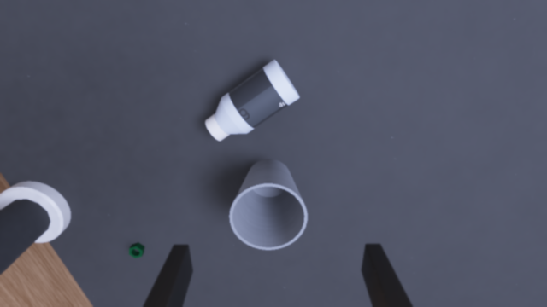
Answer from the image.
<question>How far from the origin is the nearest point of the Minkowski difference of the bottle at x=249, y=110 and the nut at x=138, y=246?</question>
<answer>about 22.1 cm</answer>
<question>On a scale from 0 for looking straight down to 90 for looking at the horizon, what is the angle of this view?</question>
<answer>about 22 degrees</answer>
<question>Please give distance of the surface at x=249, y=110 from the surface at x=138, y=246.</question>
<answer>about 28.1 cm</answer>
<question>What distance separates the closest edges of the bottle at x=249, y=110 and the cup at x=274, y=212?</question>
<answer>about 4.6 cm</answer>
